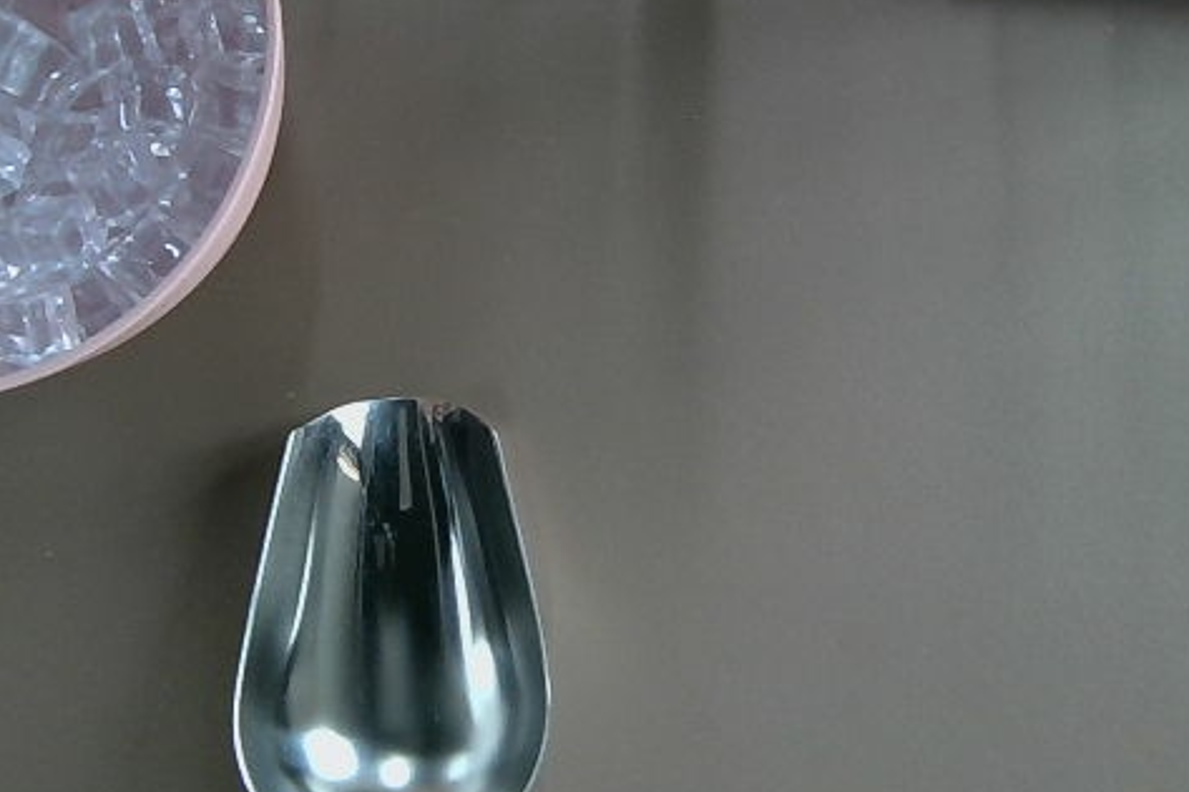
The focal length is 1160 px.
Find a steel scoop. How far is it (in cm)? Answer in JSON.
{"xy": [390, 647], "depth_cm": 36.9}
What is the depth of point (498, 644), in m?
0.36
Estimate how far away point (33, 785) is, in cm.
39.4
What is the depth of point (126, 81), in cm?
36.9
